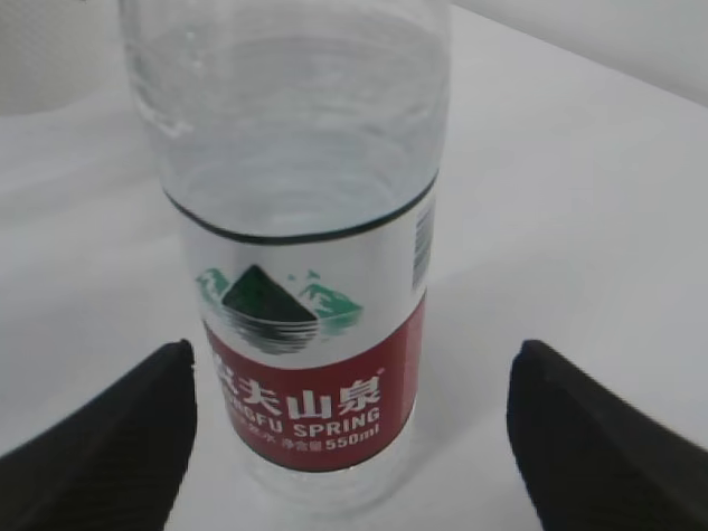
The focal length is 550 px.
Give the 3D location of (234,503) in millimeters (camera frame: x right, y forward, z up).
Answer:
(-41, 191, -81)

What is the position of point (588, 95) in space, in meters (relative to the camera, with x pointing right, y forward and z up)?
(0.177, 0.411, 0.128)

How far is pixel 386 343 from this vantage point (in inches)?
5.14

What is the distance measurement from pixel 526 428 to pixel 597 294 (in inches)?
7.02

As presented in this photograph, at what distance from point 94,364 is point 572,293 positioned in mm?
217

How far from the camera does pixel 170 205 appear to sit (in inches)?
12.72

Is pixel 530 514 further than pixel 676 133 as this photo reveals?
No

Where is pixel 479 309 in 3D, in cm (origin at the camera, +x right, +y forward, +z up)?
(5.8, 25.5, -2.0)

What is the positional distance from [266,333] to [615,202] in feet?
0.852

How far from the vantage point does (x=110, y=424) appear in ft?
0.268

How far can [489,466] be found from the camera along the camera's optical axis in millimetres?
199

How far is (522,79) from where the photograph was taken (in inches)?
17.07

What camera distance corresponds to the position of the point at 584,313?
0.252 metres

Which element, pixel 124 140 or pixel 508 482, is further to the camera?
pixel 124 140

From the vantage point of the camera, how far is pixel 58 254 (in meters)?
0.293

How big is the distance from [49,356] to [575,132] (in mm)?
336

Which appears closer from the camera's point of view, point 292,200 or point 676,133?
point 292,200

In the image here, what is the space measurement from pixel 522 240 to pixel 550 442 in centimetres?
20.8

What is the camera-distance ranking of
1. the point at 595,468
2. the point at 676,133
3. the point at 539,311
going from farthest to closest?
the point at 676,133
the point at 539,311
the point at 595,468

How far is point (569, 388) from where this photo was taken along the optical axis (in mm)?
91

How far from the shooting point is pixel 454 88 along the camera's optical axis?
425 millimetres

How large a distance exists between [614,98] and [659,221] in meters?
0.149

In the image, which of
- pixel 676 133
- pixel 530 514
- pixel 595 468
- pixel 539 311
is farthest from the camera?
pixel 676 133
